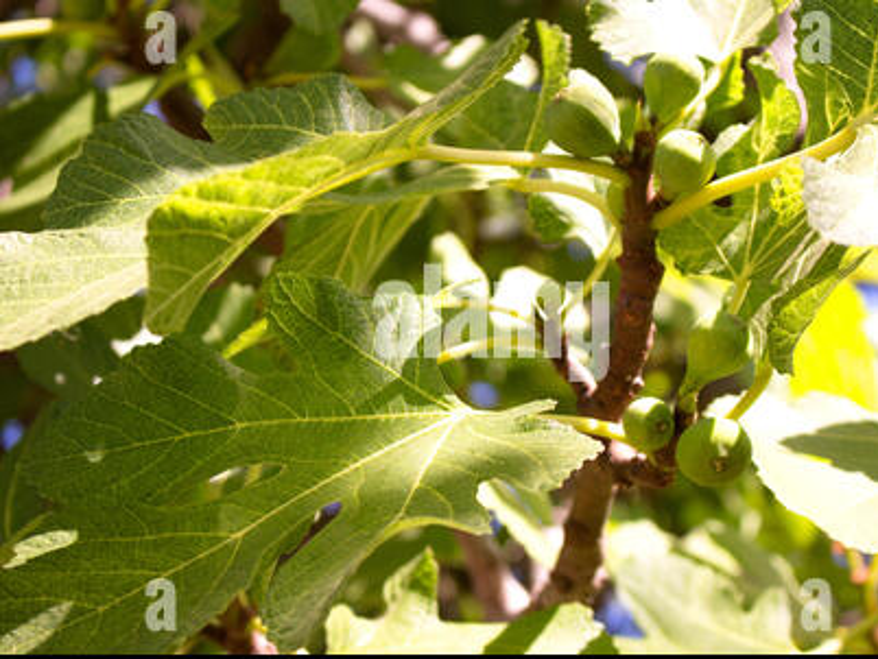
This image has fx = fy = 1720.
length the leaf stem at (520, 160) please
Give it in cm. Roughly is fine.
7
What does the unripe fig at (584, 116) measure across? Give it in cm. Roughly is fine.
2
